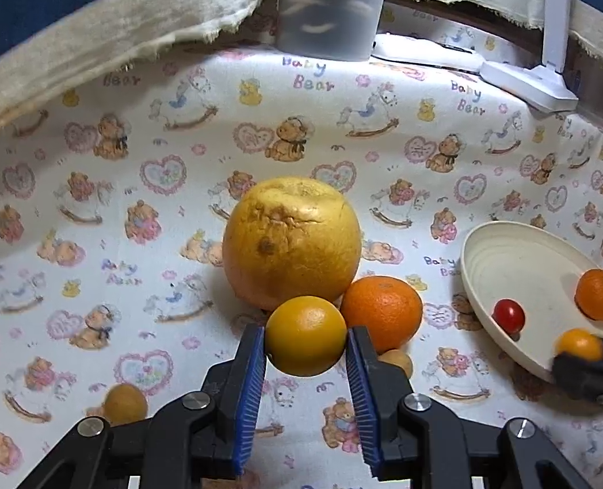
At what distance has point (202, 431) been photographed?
0.072 m

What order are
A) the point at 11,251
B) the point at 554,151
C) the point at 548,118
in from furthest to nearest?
the point at 554,151
the point at 548,118
the point at 11,251

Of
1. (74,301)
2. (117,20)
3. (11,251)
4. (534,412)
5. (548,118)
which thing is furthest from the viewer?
(548,118)

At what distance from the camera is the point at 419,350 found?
0.215m

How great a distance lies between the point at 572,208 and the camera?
0.322 metres

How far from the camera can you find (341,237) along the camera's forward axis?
19.8 centimetres

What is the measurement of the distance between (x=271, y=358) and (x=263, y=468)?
76 millimetres

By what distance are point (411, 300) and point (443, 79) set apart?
0.173 metres

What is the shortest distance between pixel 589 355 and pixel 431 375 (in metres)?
0.101

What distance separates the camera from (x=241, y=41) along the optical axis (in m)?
0.240

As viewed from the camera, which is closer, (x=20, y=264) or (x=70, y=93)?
(x=70, y=93)

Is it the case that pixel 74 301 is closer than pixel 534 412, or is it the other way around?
pixel 534 412

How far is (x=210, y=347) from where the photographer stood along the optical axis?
203mm

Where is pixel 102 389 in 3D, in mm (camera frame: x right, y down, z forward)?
(-114, 83, 166)

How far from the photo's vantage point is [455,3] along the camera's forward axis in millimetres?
300

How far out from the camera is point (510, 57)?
0.329 meters

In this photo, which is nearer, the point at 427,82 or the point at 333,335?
the point at 333,335

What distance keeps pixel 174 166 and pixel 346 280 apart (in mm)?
152

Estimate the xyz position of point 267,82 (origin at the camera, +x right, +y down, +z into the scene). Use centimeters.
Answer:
(-2.2, -10.8, 21.8)

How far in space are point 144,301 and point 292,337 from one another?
153 millimetres

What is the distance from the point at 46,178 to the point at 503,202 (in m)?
0.416

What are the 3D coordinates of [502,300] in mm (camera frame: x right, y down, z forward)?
(150, 42, 231)

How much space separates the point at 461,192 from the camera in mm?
301
